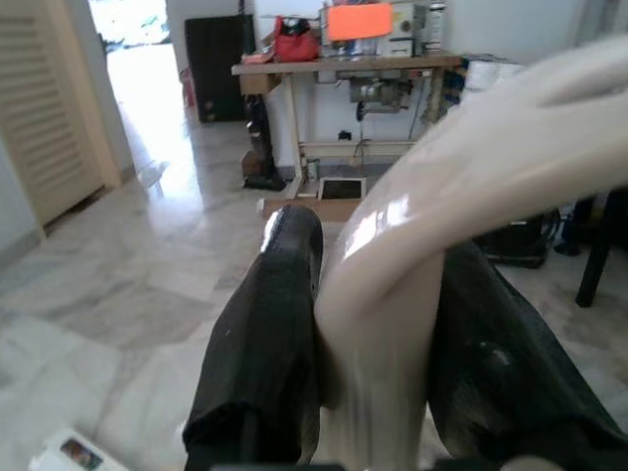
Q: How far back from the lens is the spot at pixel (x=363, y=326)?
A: 2.4 inches
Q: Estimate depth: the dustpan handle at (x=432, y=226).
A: 2.6 inches
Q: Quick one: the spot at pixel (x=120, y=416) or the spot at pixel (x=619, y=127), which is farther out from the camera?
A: the spot at pixel (x=120, y=416)
